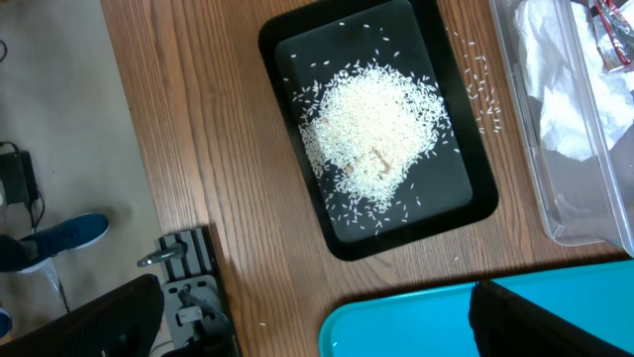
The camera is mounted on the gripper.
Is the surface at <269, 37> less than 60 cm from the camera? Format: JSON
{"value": true}

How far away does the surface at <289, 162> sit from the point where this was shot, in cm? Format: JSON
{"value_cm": 38.0}

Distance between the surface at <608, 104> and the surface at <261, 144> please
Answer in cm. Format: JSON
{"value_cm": 35.5}

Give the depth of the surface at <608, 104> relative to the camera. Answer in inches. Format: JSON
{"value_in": 12.0}

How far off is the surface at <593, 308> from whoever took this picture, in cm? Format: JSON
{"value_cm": 36.6}

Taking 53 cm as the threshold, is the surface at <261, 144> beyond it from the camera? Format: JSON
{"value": false}

